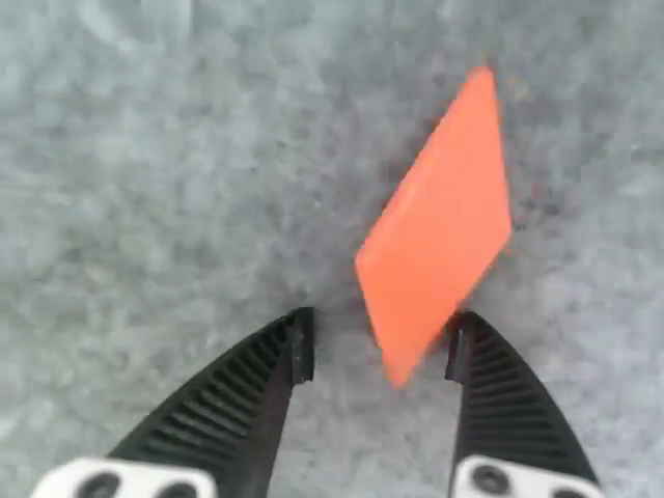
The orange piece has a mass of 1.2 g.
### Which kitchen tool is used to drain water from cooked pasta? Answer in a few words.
A colander

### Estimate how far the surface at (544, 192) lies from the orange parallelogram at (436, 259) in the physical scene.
32 mm.

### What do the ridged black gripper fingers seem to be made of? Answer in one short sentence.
They seem to be made of plastic or rubber.

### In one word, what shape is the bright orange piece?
Parallelogram

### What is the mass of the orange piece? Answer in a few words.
1.2 g

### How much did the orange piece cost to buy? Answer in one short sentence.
I can't tell its price from a photo.

